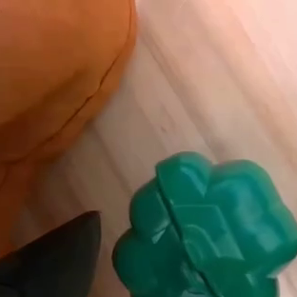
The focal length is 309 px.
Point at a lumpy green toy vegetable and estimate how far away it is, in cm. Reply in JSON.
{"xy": [203, 249], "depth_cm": 7.2}
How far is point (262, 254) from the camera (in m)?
0.070
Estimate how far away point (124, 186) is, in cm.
11.5
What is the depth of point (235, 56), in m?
0.097
